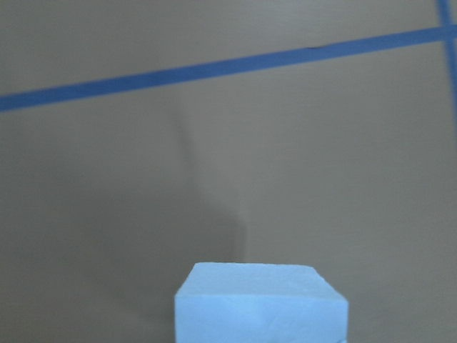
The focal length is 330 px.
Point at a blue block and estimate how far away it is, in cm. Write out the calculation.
Position in the image: (227, 303)
Edges: (175, 302), (347, 302)
Apparent span = 347 - 175 = 172 px
True span ≈ 6.0 cm
Distance from the camera = focal length × true span / apparent span = 330 × 6.0 / 172 = 11.5 cm
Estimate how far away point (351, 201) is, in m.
0.22
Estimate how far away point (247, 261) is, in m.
0.22
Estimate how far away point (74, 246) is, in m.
0.21
